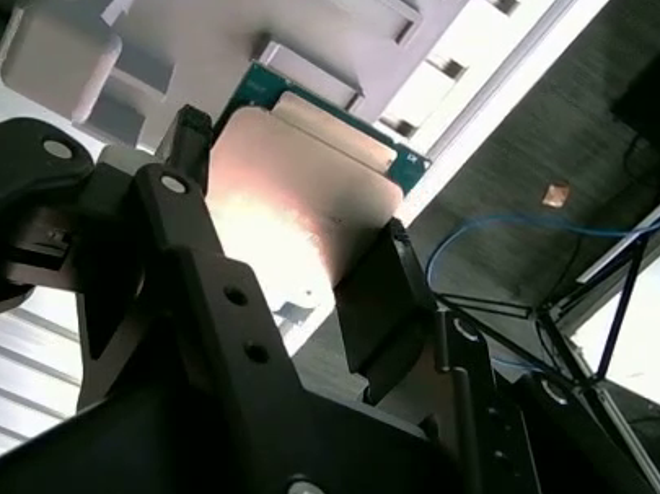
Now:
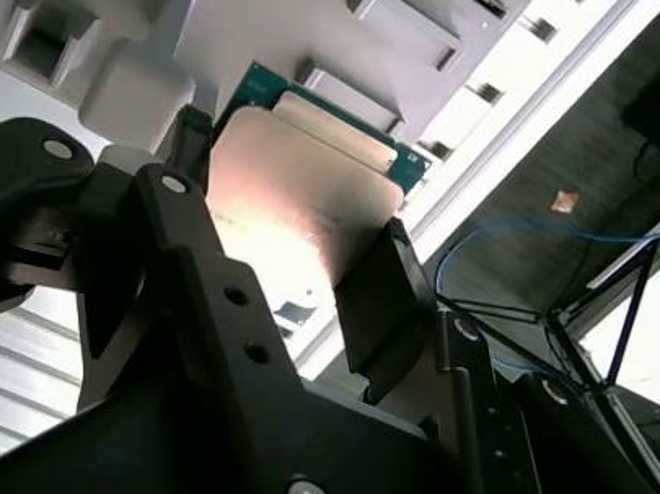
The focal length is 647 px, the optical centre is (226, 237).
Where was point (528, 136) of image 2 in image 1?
[493, 113]
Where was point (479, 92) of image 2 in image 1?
[443, 68]
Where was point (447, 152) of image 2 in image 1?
[411, 130]
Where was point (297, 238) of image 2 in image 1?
moved
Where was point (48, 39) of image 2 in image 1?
out of view
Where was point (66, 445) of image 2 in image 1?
on the gripper
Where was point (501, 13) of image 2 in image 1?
out of view
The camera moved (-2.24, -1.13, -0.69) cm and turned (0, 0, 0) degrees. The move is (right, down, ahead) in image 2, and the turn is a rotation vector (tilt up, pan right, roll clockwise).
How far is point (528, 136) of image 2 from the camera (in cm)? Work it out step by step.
Same point in image 1: (493, 113)
Lens distortion: small
Corrected for the turn = (493, 113) rotated by (0, 0, 0) degrees = (493, 113)
Shift in x = 493 - 528 = -35 px
Pixels from centre = 493 - 226 = 267 px
Depth = (focal length × move right - pixels from centre × move ahead) / shift = (647 × (-2.24) - 267 × (-0.69)) / (-35) = (-1449.28 - (-184.23)) / (-35) = -1265.05 / (-35) = 36.1 cm
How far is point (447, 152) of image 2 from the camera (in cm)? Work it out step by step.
Same point in image 1: (411, 130)
Lens distortion: small
Corrected for the turn = (411, 130) rotated by (0, 0, 0) degrees = (411, 130)
Shift in x = 411 - 447 = -36 px
Pixels from centre = 411 - 226 = 185 px
Depth = (focal length × move right - pixels from centre × move ahead) / shift = (647 × (-2.24) - 185 × (-0.69)) / (-36) = (-1449.28 - (-127.65)) / (-36) = -1321.63 / (-36) = 36.7 cm
